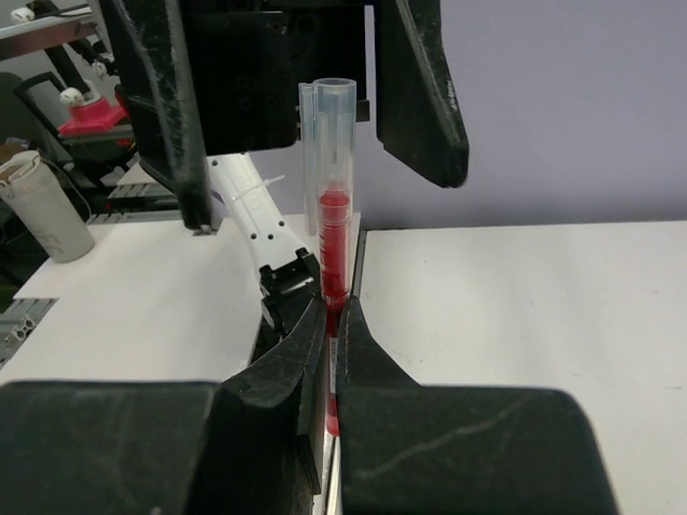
From the viewpoint of this photo, the spot at 470,74 is 602 mm away.
The distance between the camera and the spot at 444,41 comes out to 575 mm.
The spot at 249,208 is at a depth of 486 mm.
Measured point to point, the spot at 62,223 and the spot at 444,41 are 717 mm apart.
Looking at the spot at 388,219 and the spot at 70,68, the one further back is the spot at 70,68.
The spot at 62,223 is at a depth of 755 mm.
Relative to the camera, the spot at 33,439 sits at a depth of 31 mm.
